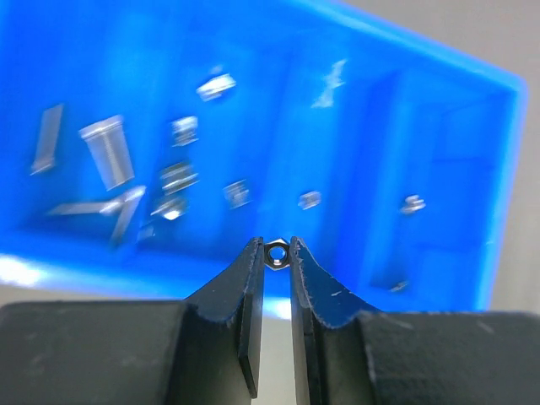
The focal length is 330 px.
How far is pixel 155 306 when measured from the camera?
34mm

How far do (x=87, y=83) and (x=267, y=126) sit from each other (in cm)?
13.8

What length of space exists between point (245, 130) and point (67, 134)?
0.433 ft

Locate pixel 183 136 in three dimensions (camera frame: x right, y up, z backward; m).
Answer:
(-0.071, 0.052, -0.257)

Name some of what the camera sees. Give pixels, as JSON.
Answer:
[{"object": "single nut", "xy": [275, 252]}]

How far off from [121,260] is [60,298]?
0.232ft

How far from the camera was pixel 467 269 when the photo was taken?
0.248m

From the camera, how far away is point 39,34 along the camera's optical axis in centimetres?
20.4

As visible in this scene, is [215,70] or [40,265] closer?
[40,265]

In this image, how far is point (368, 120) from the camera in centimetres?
27.9

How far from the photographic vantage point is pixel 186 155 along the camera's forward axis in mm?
260

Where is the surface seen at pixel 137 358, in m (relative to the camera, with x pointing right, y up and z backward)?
(-0.013, -0.015, -0.031)

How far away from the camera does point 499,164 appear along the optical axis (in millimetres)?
242

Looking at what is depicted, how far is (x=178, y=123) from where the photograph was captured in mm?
255

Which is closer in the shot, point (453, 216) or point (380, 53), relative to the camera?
point (380, 53)

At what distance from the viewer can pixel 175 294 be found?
19.3cm

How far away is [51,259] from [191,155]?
12.0cm
